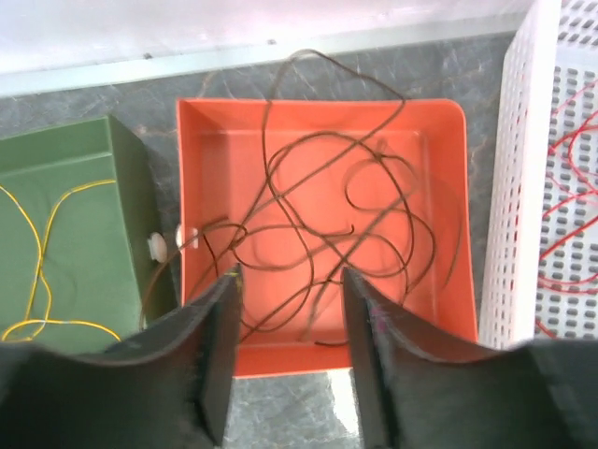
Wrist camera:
Project the fingertip-to-orange tray seen at x=219, y=130 vector onto the approach axis: how long is it, in mm? Just the number. 170
Distance, please: fingertips to the green tray seen at x=98, y=264. Give it in mm. Just the number. 209
Left or right of the claw is the white basket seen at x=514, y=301? right
Which way should I jog the tool to line it up with the orange tray seen at x=219, y=130, left or right? left
How far is the white basket beyond where the jaws currently end, along the gripper axis, in mm? Just the number. 19
